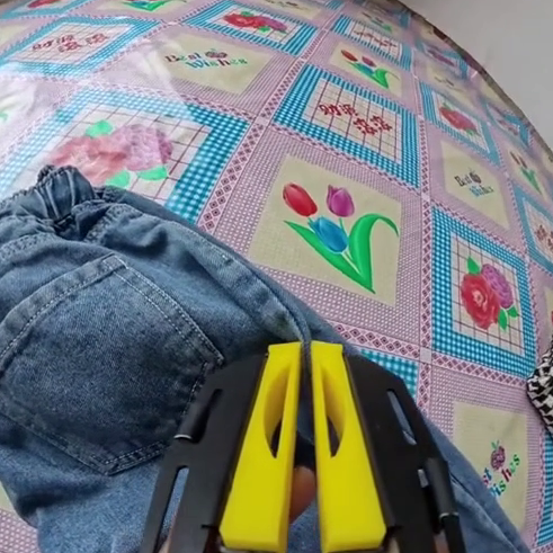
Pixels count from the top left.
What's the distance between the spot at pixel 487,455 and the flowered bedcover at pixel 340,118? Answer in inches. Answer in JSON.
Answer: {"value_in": 20.2}
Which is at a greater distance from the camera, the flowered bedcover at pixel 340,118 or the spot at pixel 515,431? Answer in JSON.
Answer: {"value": "flowered bedcover at pixel 340,118"}
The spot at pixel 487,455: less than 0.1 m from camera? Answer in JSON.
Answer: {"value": false}
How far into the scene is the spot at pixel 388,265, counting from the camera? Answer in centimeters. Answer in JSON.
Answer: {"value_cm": 35.1}
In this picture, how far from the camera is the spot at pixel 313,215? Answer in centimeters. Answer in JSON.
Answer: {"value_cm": 35.0}
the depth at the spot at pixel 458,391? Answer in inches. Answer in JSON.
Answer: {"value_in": 11.9}
